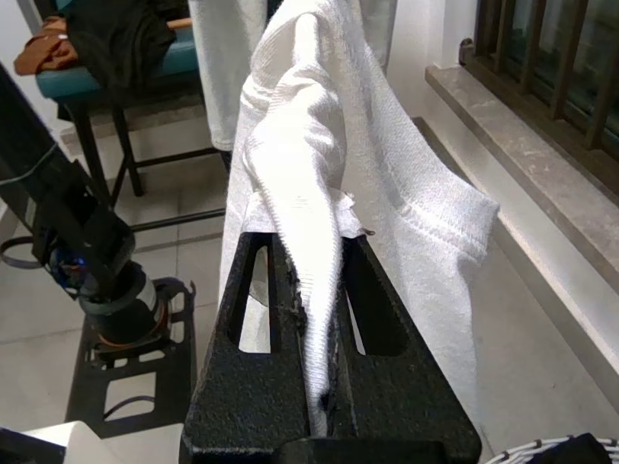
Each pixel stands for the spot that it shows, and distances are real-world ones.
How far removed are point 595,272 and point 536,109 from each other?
435 millimetres

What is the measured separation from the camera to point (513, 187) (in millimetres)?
1141

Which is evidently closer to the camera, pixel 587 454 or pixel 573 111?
pixel 587 454

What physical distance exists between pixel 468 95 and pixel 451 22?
0.236m

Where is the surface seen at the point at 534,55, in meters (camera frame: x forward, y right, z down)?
(1.159, 0.501, -0.399)

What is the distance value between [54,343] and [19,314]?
0.618 ft

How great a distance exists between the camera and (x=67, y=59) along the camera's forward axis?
1020 mm

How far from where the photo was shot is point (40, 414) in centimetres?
104.2

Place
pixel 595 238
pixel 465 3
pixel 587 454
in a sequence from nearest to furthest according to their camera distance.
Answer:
pixel 587 454 < pixel 595 238 < pixel 465 3

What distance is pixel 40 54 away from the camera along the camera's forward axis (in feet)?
3.368

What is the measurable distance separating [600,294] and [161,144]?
1.497 meters

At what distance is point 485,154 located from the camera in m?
1.236

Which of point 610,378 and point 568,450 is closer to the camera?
point 568,450

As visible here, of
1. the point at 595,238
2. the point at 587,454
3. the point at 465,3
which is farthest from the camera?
the point at 465,3

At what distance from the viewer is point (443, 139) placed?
1502mm

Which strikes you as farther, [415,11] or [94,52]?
[415,11]

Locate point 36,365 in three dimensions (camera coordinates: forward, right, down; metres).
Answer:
(1.151, -0.670, 0.329)

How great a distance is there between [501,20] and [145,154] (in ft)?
4.089

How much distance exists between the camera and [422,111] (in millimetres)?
1612

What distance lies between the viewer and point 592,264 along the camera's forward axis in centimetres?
89.7

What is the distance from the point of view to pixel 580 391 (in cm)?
95.5

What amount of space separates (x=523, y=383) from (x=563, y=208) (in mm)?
337

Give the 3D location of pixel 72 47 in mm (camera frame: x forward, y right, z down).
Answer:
(1016, -519, -403)
